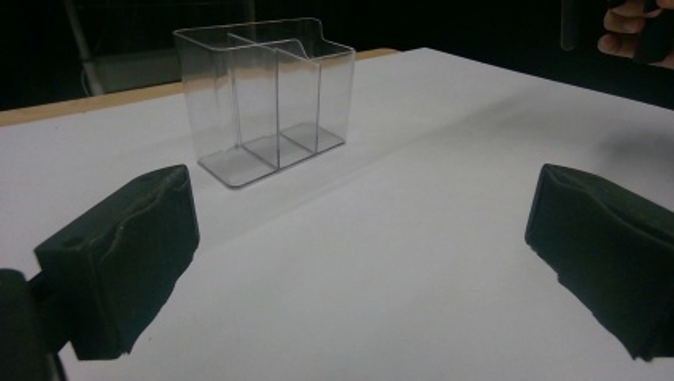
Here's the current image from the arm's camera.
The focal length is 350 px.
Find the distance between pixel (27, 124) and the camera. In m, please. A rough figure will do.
0.33 m.
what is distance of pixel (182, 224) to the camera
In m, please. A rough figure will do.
0.08 m.
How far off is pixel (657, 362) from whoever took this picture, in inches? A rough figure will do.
6 in.
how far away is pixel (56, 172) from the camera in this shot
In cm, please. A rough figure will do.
27 cm.
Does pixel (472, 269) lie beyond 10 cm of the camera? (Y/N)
Y.
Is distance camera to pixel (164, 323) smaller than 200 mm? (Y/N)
Y.
